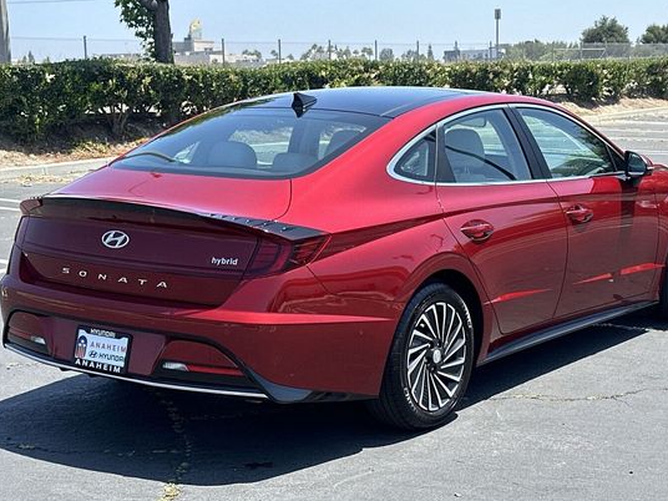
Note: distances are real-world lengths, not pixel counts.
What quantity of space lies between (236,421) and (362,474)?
923 millimetres

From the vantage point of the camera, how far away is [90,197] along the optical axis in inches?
192

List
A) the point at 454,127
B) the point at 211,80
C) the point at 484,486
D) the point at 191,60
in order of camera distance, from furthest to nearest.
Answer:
the point at 191,60, the point at 211,80, the point at 454,127, the point at 484,486

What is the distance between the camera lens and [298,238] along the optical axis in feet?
14.7

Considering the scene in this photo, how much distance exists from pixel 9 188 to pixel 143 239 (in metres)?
11.7

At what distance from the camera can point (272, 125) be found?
18.4ft

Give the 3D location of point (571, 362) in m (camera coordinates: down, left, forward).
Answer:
(0.66, -1.40, 6.44)

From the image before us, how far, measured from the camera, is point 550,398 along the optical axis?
572cm

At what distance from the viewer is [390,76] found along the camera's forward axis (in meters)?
26.1

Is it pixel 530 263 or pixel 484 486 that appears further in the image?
pixel 530 263

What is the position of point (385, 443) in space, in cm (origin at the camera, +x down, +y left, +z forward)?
(88, -24, 503)

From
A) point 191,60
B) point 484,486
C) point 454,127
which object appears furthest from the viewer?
point 191,60

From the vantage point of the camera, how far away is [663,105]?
34.4m

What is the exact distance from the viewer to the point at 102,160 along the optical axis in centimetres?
1867

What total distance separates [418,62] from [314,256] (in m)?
23.2

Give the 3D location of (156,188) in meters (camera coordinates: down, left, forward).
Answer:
(-0.27, 0.79, 4.89)

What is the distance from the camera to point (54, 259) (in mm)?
4961

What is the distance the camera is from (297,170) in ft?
16.2

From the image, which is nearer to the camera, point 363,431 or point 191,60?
point 363,431

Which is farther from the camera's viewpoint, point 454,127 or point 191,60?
point 191,60

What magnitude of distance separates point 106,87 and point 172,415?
1468cm

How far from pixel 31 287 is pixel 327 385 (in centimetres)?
146

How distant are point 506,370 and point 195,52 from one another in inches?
1522
